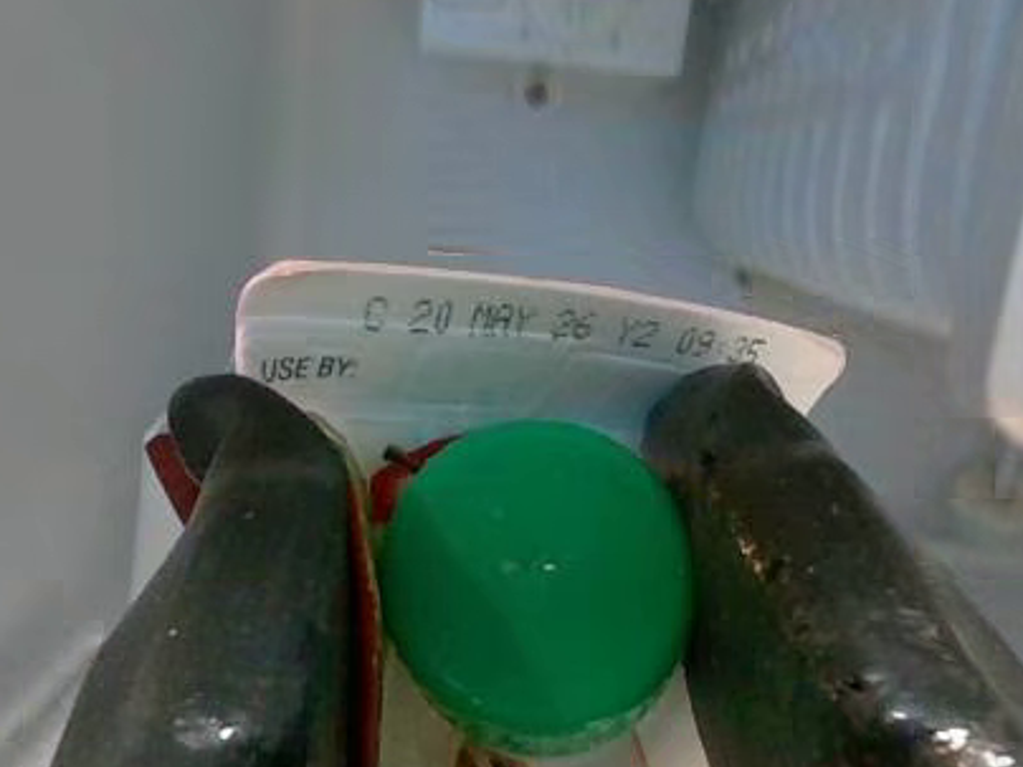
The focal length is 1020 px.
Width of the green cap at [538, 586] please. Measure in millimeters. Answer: 25
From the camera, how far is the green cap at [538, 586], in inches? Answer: 3.2
